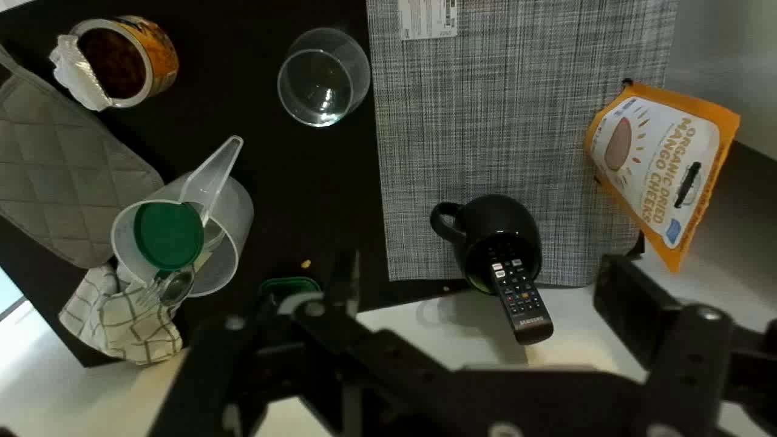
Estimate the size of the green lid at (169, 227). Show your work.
True size ≈ 7.7 cm
Opposite edges: (169, 203), (169, 270)
Apparent size = 270 - 203 = 67 px
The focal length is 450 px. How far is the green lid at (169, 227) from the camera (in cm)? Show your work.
Distance from the camera = focal length * true size / apparent size = 450 * 7.7 / 67 = 51.7 cm
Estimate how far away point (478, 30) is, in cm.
48.5
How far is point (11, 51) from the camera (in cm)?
50.5
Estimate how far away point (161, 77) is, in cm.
48.1
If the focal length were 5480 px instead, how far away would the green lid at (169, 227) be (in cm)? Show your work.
Distance from the camera = focal length * true size / apparent size = 5480 * 7.7 / 67 = 629.8 cm
